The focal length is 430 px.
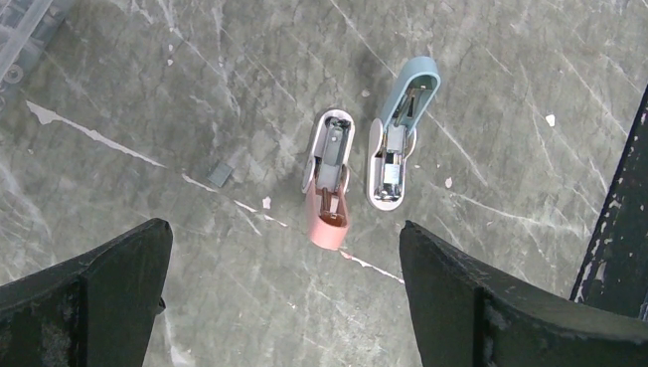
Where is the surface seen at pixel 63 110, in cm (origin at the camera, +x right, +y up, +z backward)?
(-17.9, 5.0, -28.1)

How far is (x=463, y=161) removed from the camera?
344 millimetres

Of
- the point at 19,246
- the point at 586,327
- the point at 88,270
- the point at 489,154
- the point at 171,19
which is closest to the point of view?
the point at 586,327

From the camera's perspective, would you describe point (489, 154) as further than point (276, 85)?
Yes

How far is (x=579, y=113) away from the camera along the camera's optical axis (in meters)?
0.369

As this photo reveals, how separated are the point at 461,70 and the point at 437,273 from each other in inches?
10.88

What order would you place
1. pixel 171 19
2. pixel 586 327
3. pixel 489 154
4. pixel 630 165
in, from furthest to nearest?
1. pixel 630 165
2. pixel 489 154
3. pixel 171 19
4. pixel 586 327

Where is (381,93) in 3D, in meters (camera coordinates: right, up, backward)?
(0.043, 0.069, -0.332)

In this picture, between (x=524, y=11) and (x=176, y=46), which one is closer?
(x=176, y=46)

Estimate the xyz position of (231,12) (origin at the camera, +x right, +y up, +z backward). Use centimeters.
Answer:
(-6.9, 12.6, -31.0)

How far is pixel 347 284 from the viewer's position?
319 mm

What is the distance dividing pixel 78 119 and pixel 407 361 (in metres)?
0.294

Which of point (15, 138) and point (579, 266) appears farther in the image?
point (579, 266)

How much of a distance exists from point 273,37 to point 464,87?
0.513ft

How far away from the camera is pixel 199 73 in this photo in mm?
303

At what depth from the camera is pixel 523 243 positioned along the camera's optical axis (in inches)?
13.84

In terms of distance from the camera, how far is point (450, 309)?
0.329 feet

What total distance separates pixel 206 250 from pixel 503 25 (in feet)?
0.975

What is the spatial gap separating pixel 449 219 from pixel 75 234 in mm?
271

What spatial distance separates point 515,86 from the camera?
35.8 cm

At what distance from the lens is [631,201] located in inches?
14.74

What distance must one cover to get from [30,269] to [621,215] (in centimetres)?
45.6

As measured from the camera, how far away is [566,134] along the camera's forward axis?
1.199 ft
